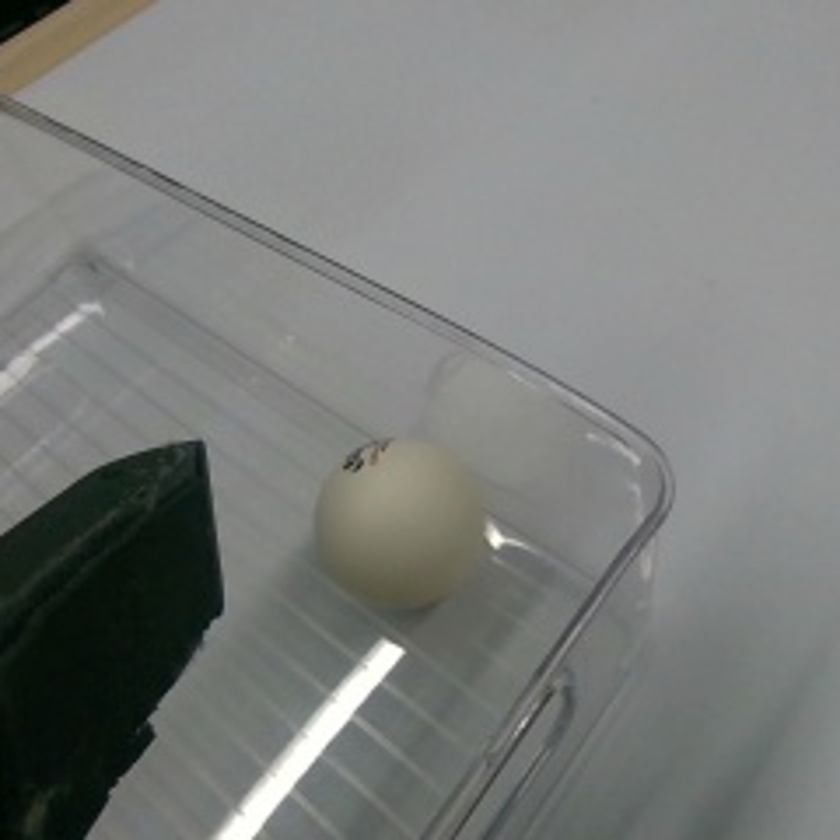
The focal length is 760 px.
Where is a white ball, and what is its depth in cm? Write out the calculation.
Pixel: (400, 512)
Endpoints: (316, 523), (484, 523)
Span in the image = 484 - 316 = 168 px
True span ~ 3.9 cm
Depth = focal length * true span / span in the image = 760 * 3.9 / 168 = 17.6 cm
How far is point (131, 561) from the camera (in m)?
0.07
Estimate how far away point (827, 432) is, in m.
0.22
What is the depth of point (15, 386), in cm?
26.2
